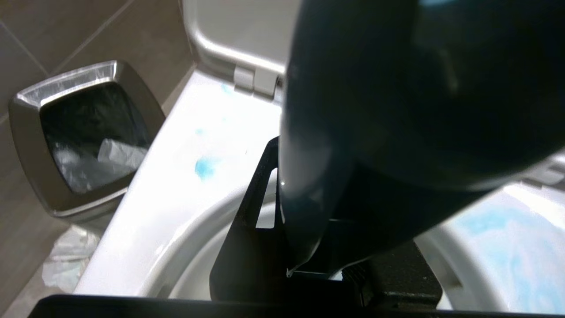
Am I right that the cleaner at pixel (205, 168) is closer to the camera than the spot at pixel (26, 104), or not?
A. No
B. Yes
B
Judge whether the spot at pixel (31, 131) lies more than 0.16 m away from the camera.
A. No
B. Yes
B
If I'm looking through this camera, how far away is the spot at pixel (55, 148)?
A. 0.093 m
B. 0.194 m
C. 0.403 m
C
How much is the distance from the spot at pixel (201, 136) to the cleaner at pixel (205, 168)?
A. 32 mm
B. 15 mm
A
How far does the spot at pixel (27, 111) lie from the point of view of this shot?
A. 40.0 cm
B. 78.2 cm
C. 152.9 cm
A
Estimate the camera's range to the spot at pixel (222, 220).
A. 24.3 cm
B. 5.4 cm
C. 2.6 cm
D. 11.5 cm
A
